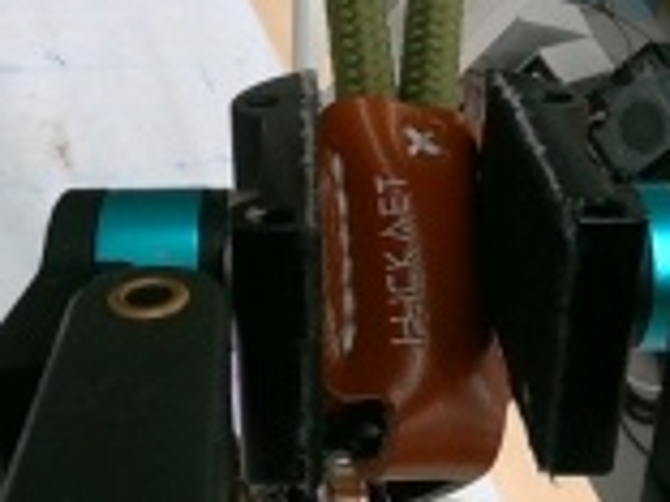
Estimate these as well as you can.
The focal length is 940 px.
Q: Work out how far the spot at pixel 530,126 is from the spot at pixel 75,353. Use centimeters.
A: 5.5cm.
Q: Tell me how far into the scene the brown leather key fob near 397,276 sits, measured from the camera. Use centimeters.
A: 10.5cm.
Q: I want to know how far the brown leather key fob near 397,276 is from the spot at pixel 457,178. Use centimeters.
A: 1.5cm.
